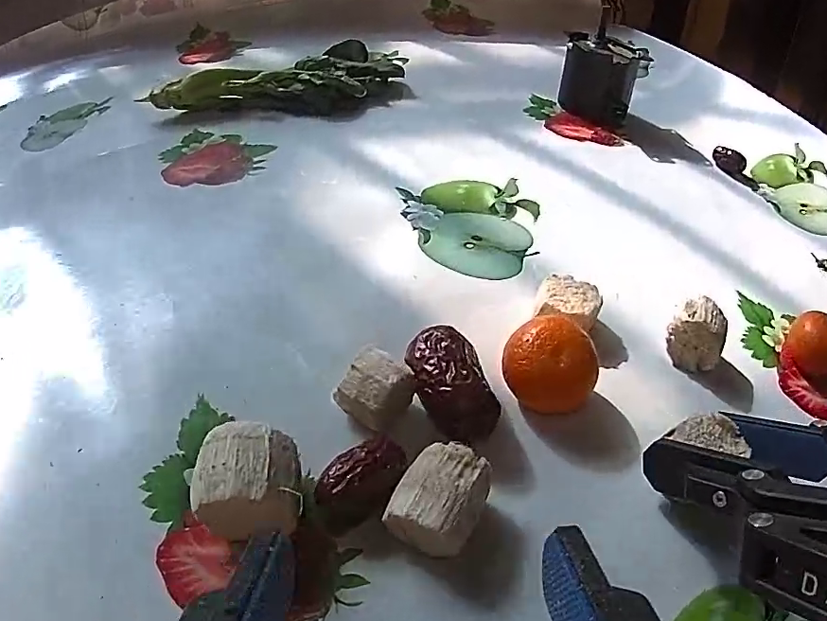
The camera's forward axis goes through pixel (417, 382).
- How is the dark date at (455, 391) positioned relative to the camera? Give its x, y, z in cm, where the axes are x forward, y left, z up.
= [19.7, -1.3, -0.2]
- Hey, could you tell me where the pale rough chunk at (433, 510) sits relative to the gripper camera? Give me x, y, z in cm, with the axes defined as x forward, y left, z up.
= [16.4, -0.4, -3.5]
